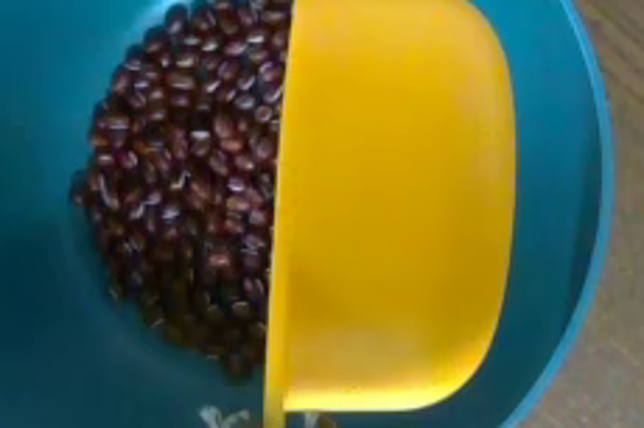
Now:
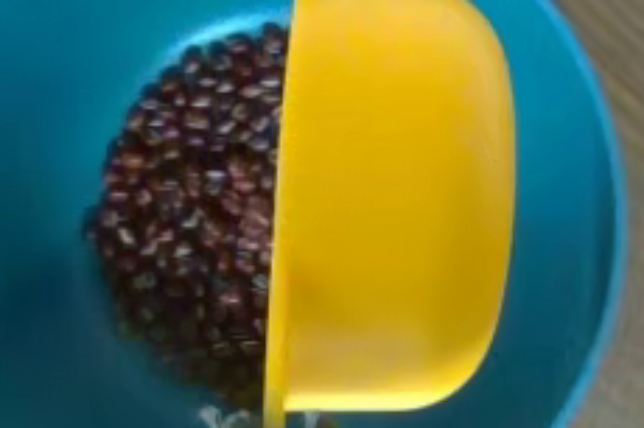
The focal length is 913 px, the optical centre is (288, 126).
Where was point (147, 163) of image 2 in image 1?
[132, 126]
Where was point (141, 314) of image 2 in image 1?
[131, 278]
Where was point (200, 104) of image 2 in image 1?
[185, 64]
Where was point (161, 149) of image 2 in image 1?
[146, 111]
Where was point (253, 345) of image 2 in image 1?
[243, 307]
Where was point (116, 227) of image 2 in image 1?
[103, 191]
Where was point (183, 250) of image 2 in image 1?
[171, 212]
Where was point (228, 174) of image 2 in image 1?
[213, 134]
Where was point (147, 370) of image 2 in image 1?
[137, 334]
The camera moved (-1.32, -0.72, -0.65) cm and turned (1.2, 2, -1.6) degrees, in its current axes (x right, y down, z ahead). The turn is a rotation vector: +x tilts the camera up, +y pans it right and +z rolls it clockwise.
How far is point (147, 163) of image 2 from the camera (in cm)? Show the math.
Same point in image 1: (132, 126)
Lens distortion: small
Without the rotation = (132, 126) rotated by (-1.2, -2, 1.6) degrees = (99, 140)
Parallax in x = 99 - 147 = -48 px
Pixels from centre = 99 - 288 = -189 px
Depth = (focal length * move right - pixels from centre * move ahead) / parallax = (913 * (-1.32) - (-189) * (-0.65)) / (-48) = (-1205.16 - 122.85) / (-48) = -1328.01 / (-48) = 27.7 cm
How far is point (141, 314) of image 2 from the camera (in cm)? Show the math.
Same point in image 1: (131, 278)
Lens distortion: small
Without the rotation = (131, 278) rotated by (-1.2, -2, 1.6) degrees = (93, 294)
Parallax in x = 93 - 141 = -48 px
Pixels from centre = 93 - 288 = -195 px
Depth = (focal length * move right - pixels from centre * move ahead) / parallax = (913 * (-1.32) - (-195) * (-0.65)) / (-48) = (-1205.16 - 126.75) / (-48) = -1331.91 / (-48) = 27.7 cm
